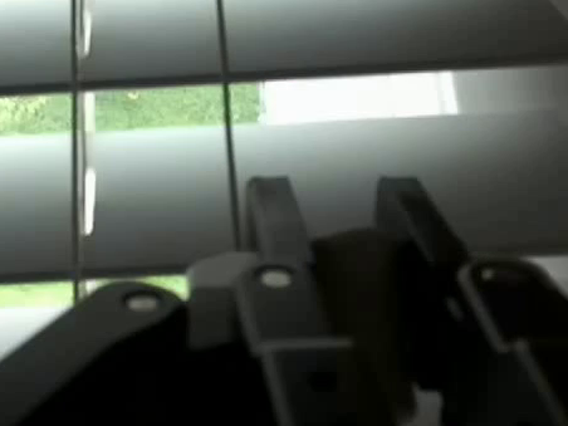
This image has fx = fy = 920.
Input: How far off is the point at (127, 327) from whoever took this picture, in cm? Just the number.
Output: 11
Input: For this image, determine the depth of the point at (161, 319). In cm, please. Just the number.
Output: 12
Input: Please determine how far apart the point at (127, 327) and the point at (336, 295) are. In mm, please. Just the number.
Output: 41
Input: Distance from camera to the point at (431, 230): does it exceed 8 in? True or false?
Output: false
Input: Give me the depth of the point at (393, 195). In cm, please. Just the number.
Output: 16
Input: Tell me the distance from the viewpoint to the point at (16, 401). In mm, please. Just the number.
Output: 100
